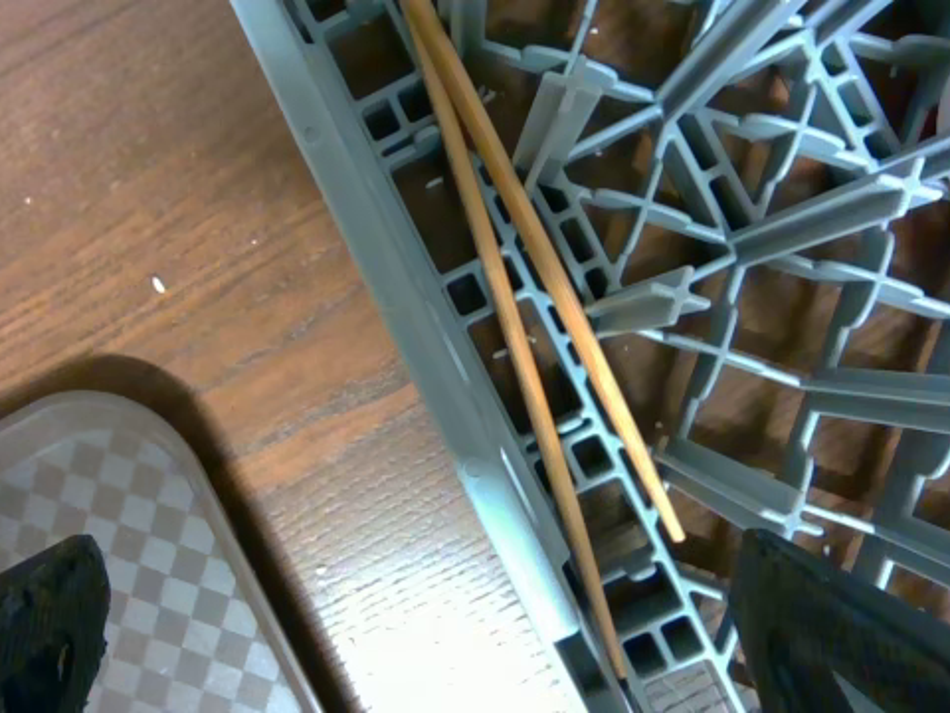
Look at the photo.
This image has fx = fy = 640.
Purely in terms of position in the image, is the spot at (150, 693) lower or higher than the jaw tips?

Lower

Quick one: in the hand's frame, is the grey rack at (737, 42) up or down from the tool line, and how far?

Up by 7.6 cm

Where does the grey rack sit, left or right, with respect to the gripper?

Right

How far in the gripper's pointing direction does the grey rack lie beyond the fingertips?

11.1 cm

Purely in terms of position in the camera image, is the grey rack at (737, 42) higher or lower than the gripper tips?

Higher

